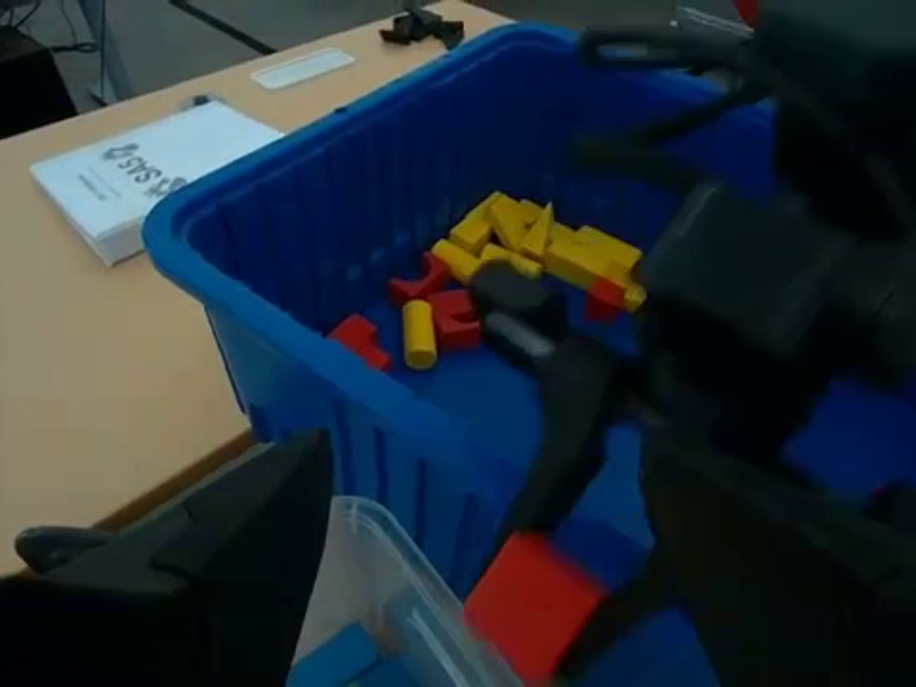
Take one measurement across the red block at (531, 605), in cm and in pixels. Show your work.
Physical size ≈ 3.6 cm
Endpoints: (496, 649), (569, 560)
Apparent size = √((569 − 496)² + (649 − 560)²) = 115 px
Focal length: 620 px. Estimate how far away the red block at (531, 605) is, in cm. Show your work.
Depth = focal length × physical size / apparent size = 620 × 3.6 / 115 = 19.4 cm
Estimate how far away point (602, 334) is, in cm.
60.0
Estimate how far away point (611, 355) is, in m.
0.212
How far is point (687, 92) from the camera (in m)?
0.516
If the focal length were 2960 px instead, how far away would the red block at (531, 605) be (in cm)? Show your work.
Depth = focal length × physical size / apparent size = 2960 × 3.6 / 115 = 92.7 cm
